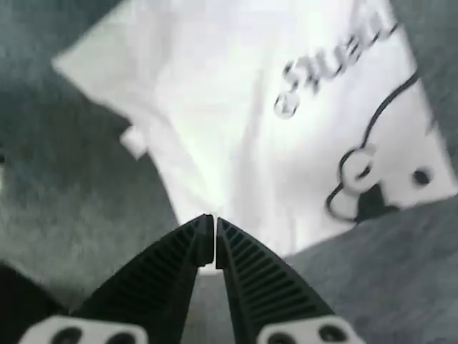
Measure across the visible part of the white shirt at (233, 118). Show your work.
True size ≈ 17.4 cm
Opposite edges: (132, 155), (412, 53)
Apparent size = √((412 - 132)² + (155 - 53)²) = 298 px
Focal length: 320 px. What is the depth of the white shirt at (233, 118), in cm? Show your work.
Distance = focal length · true size / apparent size = 320 · 17.4 / 298 = 18.7 cm
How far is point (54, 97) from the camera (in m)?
0.19
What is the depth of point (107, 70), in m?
0.18
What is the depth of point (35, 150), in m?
0.20
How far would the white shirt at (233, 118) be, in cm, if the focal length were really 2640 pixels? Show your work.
Distance = focal length · true size / apparent size = 2640 · 17.4 / 298 = 154.1 cm
